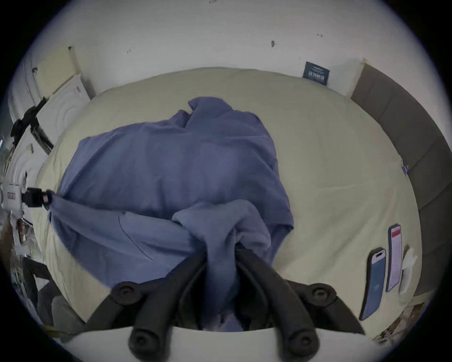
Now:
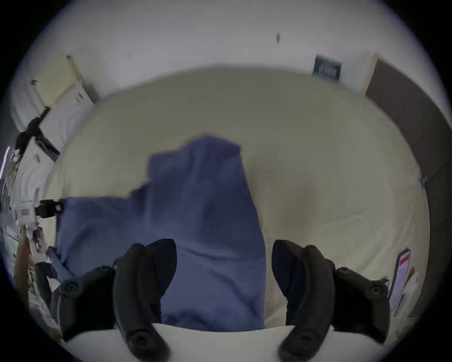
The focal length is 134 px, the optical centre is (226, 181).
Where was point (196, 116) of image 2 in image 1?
hidden
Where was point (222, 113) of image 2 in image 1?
hidden
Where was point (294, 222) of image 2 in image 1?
[287, 185]
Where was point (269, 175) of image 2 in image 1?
hidden
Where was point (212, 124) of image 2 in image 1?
hidden
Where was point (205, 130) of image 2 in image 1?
hidden
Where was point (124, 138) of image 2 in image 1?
hidden
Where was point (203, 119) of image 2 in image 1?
hidden
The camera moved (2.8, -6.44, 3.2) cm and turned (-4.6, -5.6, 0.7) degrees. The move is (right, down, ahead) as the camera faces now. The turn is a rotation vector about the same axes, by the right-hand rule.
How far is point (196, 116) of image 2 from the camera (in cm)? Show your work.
In image 1: hidden, so can't triangulate
Depth: about 28.4 cm
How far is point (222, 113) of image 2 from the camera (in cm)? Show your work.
In image 1: hidden, so can't triangulate
Depth: about 27.9 cm
